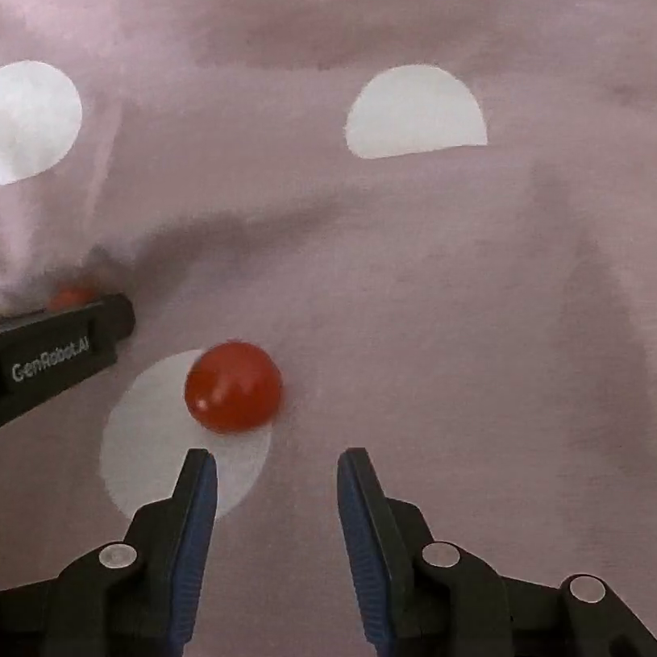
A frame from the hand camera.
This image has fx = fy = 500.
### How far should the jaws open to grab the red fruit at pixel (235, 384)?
Roughly 1.3 in.

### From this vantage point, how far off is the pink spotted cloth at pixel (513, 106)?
Roughly 7.7 in.

